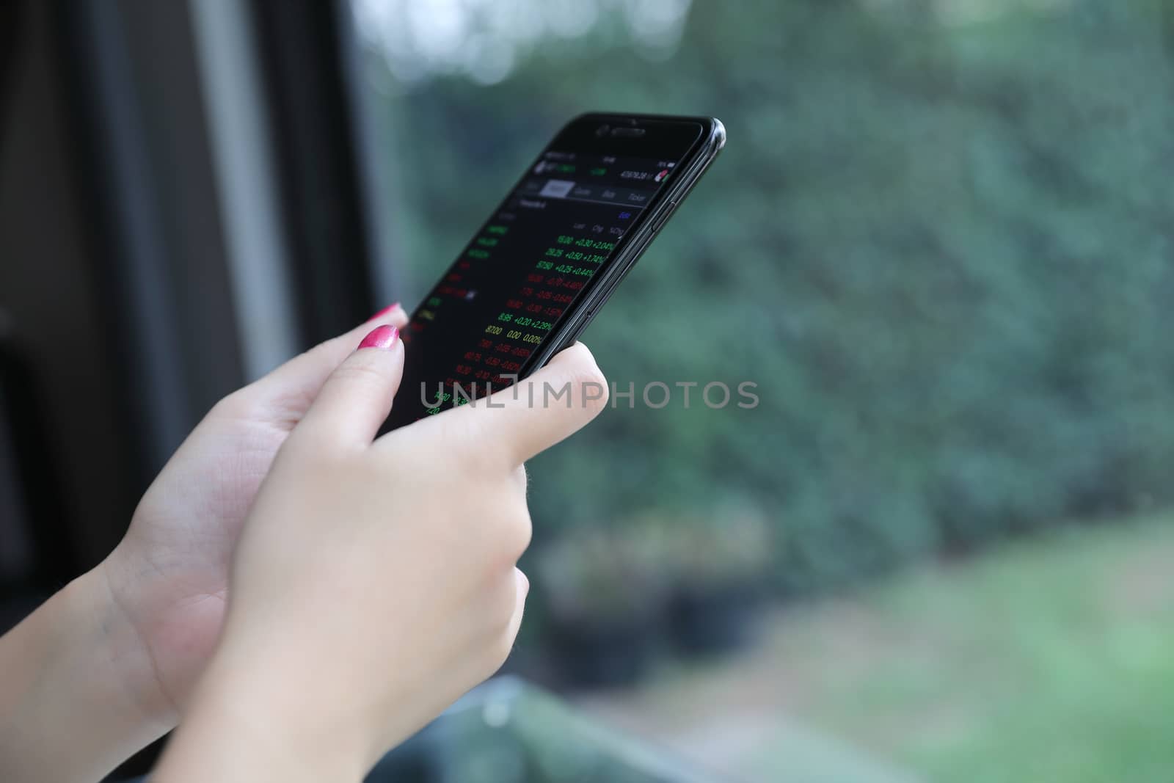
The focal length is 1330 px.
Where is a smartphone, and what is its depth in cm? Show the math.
Pixel: (549, 255)
Endpoints: (384, 428), (682, 119)
Size in pixels = √((682 − 384)² + (428 − 119)²) = 429 px
True size ≈ 12.3 cm
Depth = focal length × true size ÷ size in pixels = 1330 × 12.3 ÷ 429 = 38.1 cm
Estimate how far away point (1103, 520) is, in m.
0.446
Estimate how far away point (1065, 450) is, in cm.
45.7
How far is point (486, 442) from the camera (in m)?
0.309
